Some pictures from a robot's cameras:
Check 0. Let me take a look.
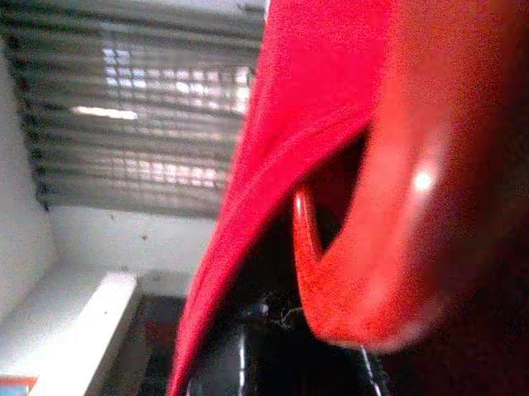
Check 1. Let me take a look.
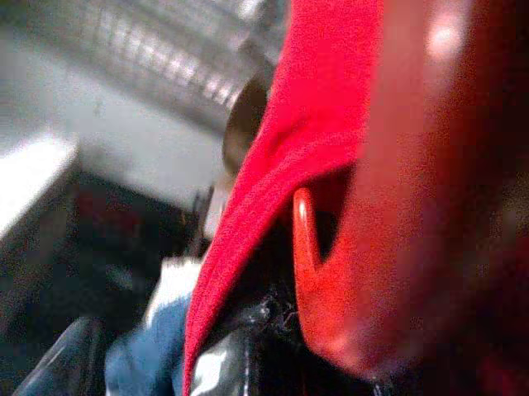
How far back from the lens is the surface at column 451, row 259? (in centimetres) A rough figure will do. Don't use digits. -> Six centimetres
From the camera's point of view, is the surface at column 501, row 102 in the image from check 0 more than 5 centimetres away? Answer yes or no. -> Yes
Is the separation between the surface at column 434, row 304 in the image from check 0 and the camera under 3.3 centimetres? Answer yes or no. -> No
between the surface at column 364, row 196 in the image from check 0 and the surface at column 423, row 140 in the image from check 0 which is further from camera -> The surface at column 423, row 140 in the image from check 0
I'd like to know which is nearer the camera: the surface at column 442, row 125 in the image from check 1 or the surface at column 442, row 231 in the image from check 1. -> The surface at column 442, row 231 in the image from check 1
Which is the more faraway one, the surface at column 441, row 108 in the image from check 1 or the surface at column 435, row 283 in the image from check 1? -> The surface at column 441, row 108 in the image from check 1
